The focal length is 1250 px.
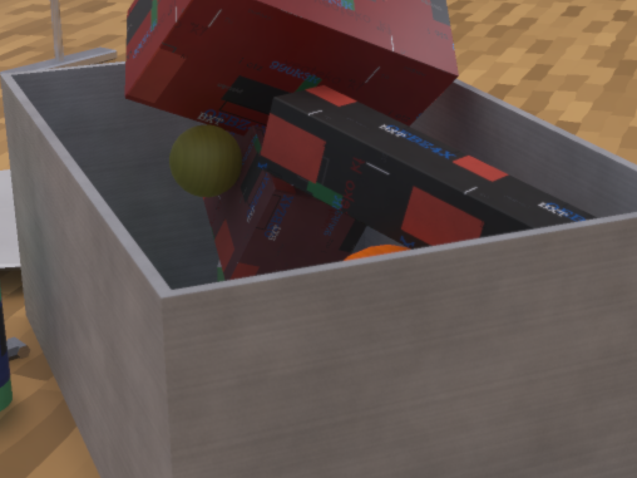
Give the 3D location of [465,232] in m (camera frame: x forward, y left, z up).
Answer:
(0.606, -0.072, 0.003)

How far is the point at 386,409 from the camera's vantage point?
0.533 m

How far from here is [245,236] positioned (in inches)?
28.25

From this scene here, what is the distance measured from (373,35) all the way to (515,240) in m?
0.208

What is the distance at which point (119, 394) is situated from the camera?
0.583m

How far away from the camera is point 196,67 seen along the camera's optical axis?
27.46 inches

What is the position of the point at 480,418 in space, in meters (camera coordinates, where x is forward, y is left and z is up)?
(0.555, -0.072, -0.080)

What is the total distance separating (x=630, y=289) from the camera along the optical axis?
56.2cm

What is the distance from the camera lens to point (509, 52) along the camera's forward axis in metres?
1.584

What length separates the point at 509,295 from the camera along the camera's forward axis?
1.764ft

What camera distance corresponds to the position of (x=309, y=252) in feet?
2.384

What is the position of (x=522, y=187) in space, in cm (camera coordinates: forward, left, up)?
(62.3, -10.2, 2.6)

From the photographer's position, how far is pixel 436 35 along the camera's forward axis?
727mm

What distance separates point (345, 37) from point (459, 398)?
0.232m
